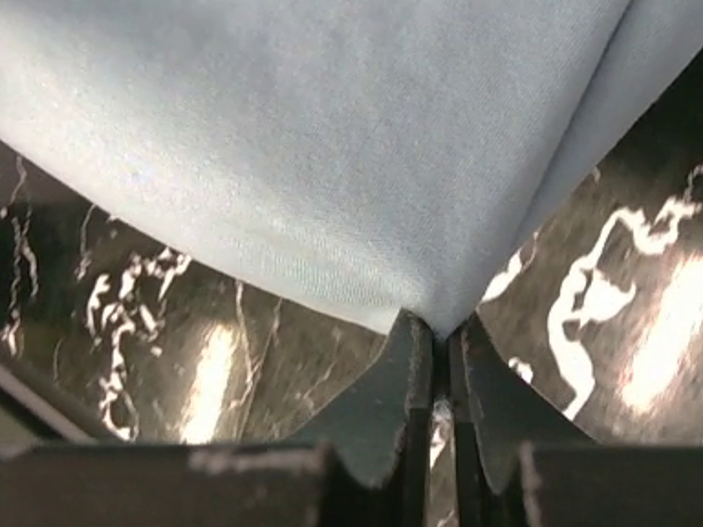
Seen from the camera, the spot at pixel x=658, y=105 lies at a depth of 212 millimetres.
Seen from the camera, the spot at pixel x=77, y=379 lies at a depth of 414 millimetres.
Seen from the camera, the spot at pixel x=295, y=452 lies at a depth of 36 millimetres.
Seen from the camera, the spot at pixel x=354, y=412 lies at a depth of 91 millimetres.
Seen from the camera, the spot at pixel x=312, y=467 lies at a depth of 35 millimetres.
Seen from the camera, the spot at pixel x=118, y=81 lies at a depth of 175 millimetres.
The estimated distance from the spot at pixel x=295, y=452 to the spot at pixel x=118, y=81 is 158 millimetres.
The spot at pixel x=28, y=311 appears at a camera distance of 422 millimetres.
